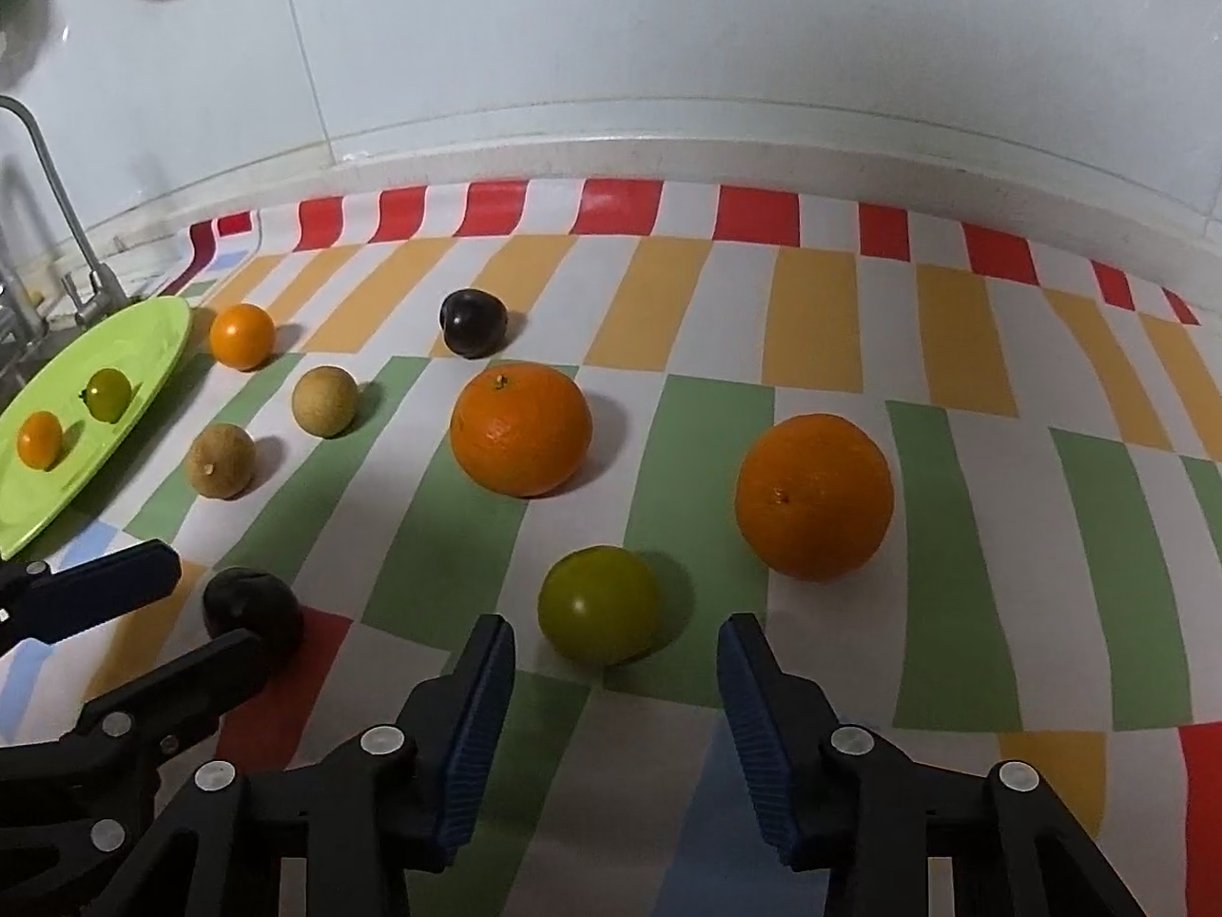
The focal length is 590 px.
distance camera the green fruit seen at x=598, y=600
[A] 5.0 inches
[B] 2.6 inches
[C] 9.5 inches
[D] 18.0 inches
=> A
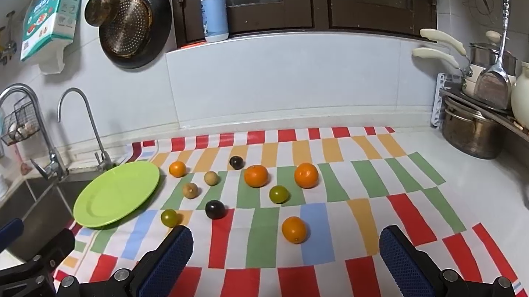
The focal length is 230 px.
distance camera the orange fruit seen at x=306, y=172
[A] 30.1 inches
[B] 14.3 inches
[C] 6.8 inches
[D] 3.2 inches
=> B
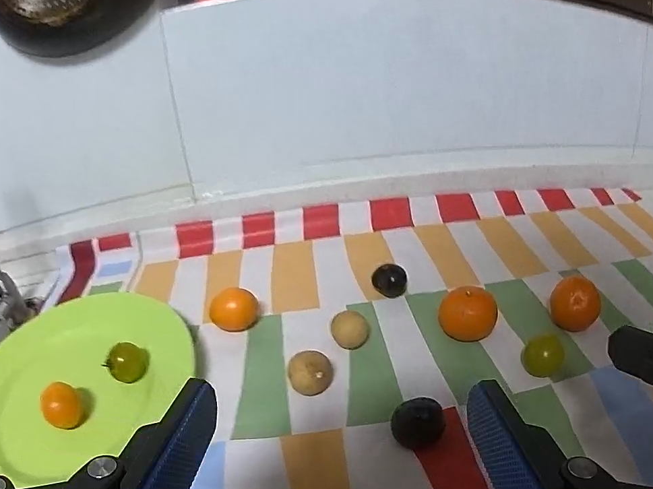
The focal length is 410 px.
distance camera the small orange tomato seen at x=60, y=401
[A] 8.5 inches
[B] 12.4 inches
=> A
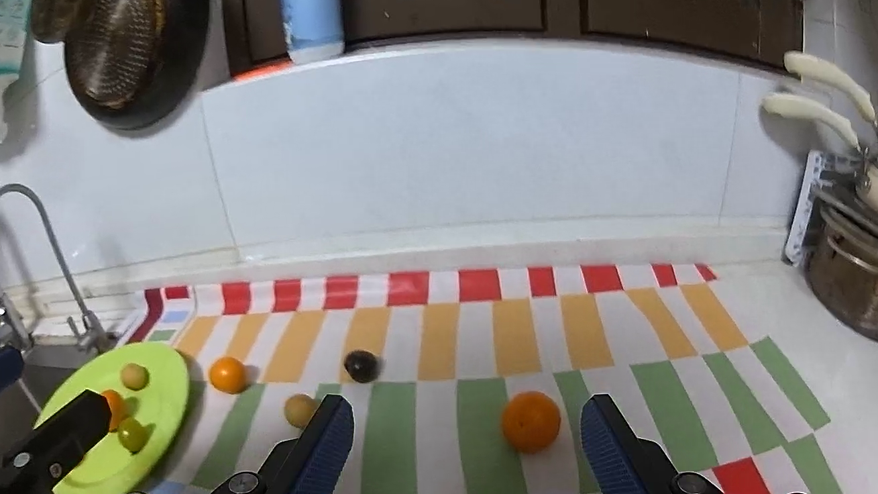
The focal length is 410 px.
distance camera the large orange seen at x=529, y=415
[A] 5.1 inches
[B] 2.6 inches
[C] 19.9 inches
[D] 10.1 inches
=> D
